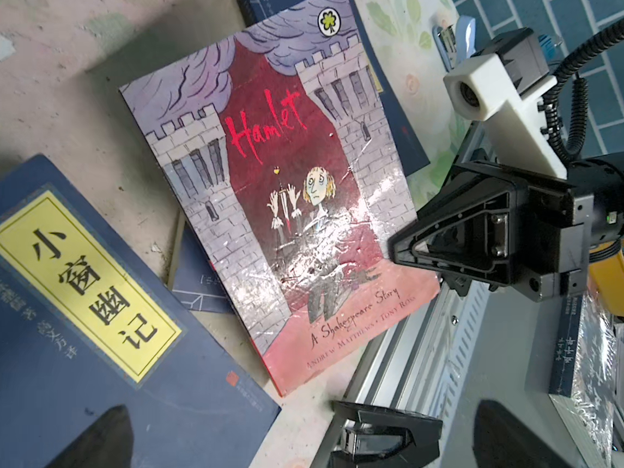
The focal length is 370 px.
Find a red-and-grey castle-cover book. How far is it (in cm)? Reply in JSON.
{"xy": [262, 123], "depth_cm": 20.1}
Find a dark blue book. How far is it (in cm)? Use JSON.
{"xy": [5, 368], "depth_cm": 15.4}
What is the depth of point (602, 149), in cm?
63.0
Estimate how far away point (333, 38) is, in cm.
20.7
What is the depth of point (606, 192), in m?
0.22
